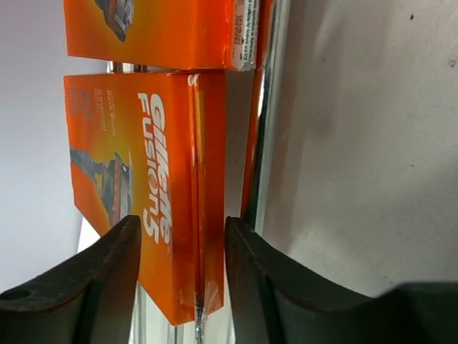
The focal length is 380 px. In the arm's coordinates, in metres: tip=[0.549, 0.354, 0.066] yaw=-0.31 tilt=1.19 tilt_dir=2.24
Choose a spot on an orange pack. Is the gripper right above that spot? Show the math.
Orange pack: pixel (145, 132)
Spot straight below the gripper: (176, 220)
Gap right in the picture ≈ -0.016 m
Gap up in the picture ≈ 0.033 m
Picture right, in the arm's axes = (cos(yaw), sin(yaw)) = (cos(-0.31), sin(-0.31)) = (0.952, -0.305)
Picture up, in the arm's axes = (-sin(yaw), cos(yaw)) = (0.305, 0.952)
Move = gap right × picture right + gap up × picture up = -0.016 × (0.952, -0.305) + 0.033 × (0.305, 0.952) = (-0.005, 0.036) m
Goal = tip + move = (0.549, 0.354) + (-0.005, 0.036) = (0.544, 0.390) m
Distance to move = √((-0.005)² + 0.036²) = 0.036 m
Lined up (within 0.02 m)? 0.036 ≥ 0.02, so no
